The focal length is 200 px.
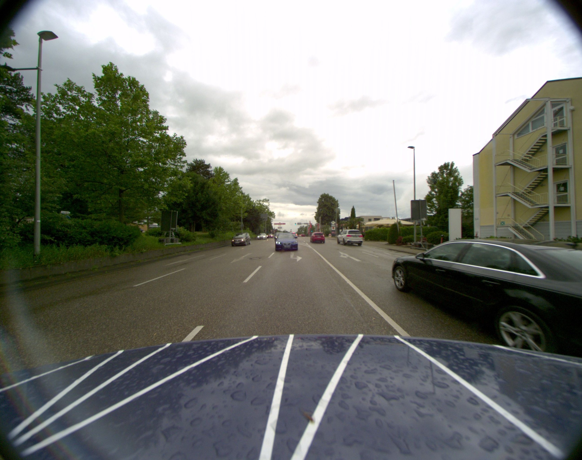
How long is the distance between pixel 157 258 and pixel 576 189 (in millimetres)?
32291

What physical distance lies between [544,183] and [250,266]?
1062 inches

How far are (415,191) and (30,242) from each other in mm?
22926

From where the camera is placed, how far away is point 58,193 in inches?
338

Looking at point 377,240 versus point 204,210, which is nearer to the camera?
point 204,210

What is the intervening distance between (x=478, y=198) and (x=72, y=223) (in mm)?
36159

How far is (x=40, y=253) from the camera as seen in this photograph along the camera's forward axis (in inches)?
301

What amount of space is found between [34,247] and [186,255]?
8.36 meters

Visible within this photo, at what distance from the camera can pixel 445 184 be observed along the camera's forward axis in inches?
1163

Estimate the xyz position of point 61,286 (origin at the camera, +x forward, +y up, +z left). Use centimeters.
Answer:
(725, -193, 817)

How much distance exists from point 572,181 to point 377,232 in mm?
17290

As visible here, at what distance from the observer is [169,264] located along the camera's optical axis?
37.9 feet

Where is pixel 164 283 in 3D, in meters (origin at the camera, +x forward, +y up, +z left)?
(7.21, -1.79, 4.52)

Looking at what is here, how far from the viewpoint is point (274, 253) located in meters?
15.8

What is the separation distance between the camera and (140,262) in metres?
11.7

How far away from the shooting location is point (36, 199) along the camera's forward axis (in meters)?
7.32

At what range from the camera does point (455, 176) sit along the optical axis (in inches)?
1160

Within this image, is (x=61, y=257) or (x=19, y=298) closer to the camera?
(x=19, y=298)

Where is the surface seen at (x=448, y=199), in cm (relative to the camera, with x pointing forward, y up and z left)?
(2922, 474, -2231)

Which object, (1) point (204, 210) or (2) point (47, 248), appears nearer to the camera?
(2) point (47, 248)

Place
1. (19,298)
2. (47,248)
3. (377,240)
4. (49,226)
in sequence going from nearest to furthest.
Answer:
(19,298) < (49,226) < (47,248) < (377,240)

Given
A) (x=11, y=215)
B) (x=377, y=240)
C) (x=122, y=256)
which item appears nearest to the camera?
(x=11, y=215)

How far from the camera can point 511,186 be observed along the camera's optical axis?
21.0m
